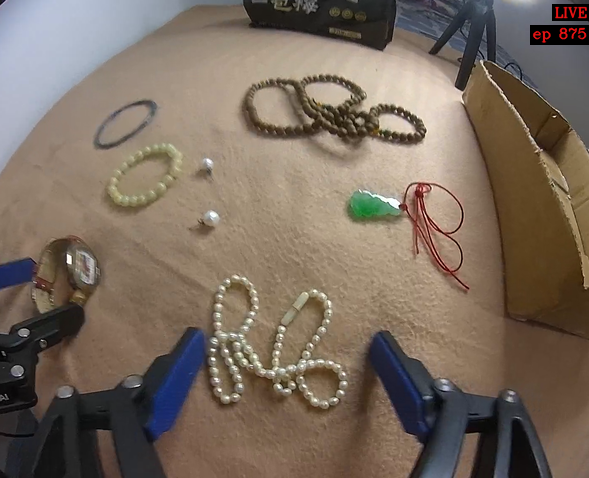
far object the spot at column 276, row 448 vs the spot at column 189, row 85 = the spot at column 189, row 85
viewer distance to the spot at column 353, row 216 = 14.2 cm
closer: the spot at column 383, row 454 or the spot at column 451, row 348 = the spot at column 383, row 454
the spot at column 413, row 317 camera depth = 11.6 cm
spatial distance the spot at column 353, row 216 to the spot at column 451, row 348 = 9.1 cm
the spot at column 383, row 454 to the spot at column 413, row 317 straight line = 7.2 cm
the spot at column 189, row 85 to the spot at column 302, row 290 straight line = 23.6 cm
